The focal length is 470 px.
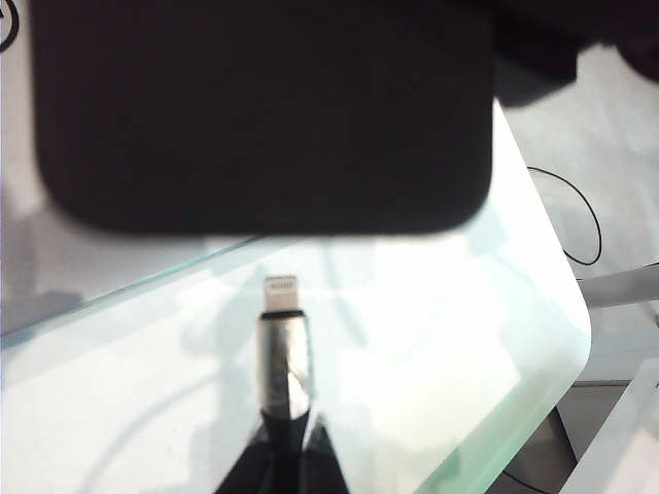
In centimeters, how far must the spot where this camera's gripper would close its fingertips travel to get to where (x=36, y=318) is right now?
11.3

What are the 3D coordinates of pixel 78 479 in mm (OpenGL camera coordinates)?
(-94, -84, -170)

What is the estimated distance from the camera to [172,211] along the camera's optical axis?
73mm

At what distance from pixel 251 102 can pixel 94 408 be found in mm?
155

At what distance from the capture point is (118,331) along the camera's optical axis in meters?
0.189

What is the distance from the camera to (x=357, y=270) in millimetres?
270

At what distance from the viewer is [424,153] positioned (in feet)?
0.279

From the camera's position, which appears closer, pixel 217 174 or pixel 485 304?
pixel 217 174

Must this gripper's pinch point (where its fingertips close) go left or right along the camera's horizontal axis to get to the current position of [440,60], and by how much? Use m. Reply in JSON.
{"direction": "right", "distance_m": 0.028}

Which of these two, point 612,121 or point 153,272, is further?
point 612,121

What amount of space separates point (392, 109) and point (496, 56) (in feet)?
0.143

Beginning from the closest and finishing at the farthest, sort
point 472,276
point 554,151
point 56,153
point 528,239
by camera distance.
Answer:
point 56,153
point 472,276
point 528,239
point 554,151

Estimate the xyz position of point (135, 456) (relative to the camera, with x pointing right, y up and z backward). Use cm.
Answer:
(-7.9, -8.1, -18.3)

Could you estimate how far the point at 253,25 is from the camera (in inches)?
2.87

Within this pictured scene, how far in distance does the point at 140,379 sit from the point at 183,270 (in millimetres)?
47

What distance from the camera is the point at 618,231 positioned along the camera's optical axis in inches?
76.51

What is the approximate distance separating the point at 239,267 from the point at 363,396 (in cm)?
9.8

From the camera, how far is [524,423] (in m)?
0.332

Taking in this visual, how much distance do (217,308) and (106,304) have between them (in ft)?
0.171

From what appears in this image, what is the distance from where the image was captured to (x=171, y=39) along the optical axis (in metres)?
0.070

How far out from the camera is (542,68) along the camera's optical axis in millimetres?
109

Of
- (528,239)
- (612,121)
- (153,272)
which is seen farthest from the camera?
(612,121)

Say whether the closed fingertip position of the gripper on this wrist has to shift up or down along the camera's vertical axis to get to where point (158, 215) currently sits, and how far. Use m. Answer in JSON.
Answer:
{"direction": "up", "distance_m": 0.043}

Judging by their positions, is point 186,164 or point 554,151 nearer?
point 186,164

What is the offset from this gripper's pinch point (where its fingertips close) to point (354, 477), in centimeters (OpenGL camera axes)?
(1.8, -8.0, -14.6)

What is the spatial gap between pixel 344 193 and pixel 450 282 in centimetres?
24.8

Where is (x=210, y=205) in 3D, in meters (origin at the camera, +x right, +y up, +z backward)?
(-0.020, 0.007, -0.075)
